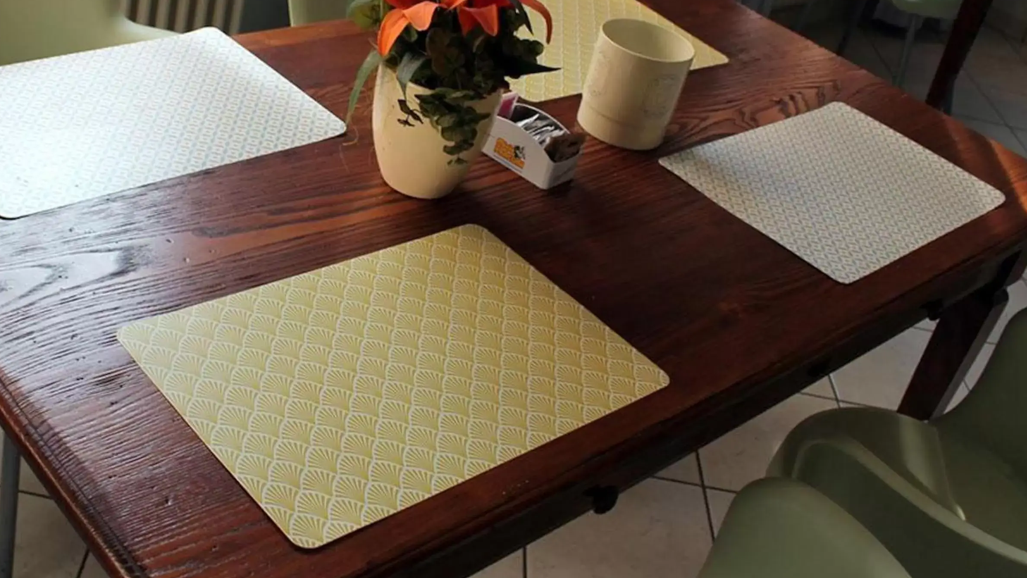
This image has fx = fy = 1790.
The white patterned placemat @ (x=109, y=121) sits 178 centimeters from the camera.
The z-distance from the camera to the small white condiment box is 184 centimeters.
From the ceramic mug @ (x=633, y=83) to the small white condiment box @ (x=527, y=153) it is 14 centimeters.
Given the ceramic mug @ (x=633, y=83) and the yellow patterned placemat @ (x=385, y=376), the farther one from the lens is the ceramic mug.
